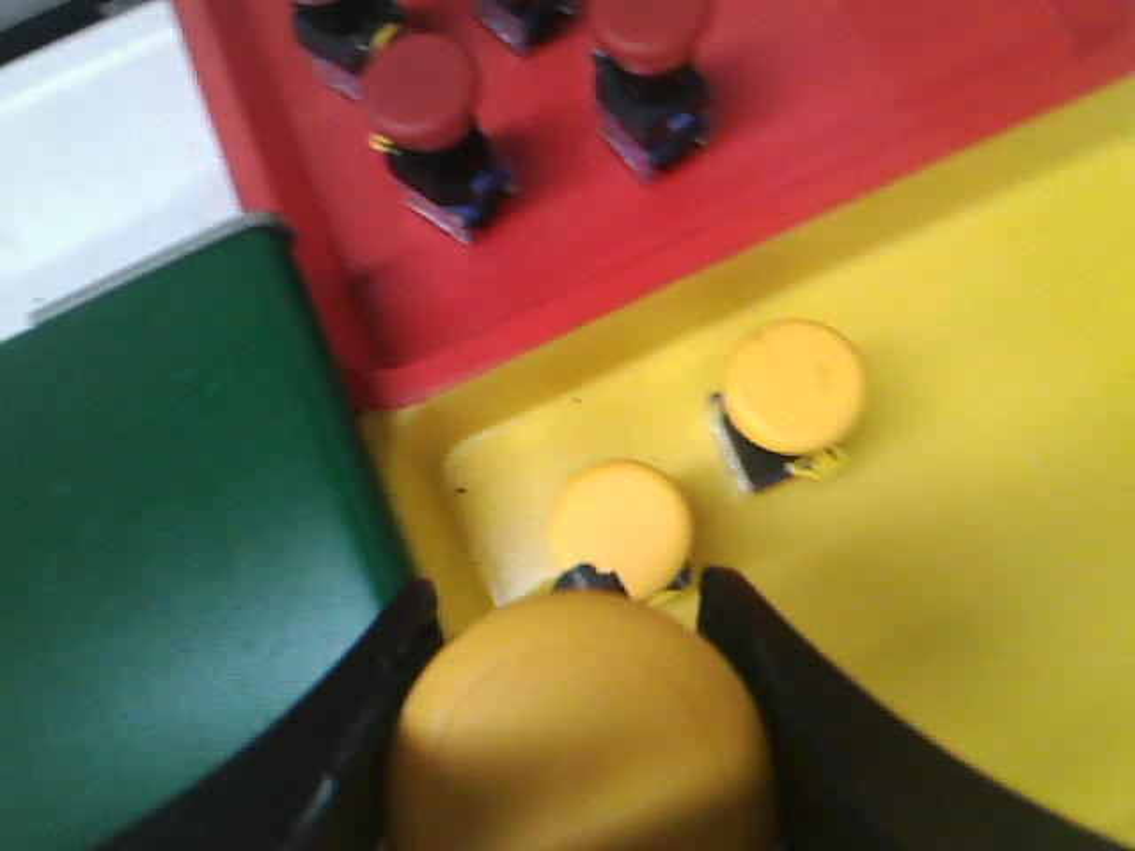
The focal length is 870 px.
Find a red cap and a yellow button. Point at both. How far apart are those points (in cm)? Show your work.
Red cap: at (419, 84), depth ≈ 26.9 cm
Yellow button: at (793, 390), depth ≈ 23.4 cm
Difference in the image plane ≈ 14.2 cm
Depth difference = 26.9 - 23.4 = 3.5 cm
Distance = √(difference in the image plane² + depth difference²) = √(14.2² + 3.5²) = 14.6 cm
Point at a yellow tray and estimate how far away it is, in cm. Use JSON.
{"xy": [960, 568], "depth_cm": 28.7}
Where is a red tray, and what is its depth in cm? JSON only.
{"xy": [841, 96], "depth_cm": 33.5}
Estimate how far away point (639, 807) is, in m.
0.080
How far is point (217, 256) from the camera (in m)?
0.269
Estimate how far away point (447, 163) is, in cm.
29.0
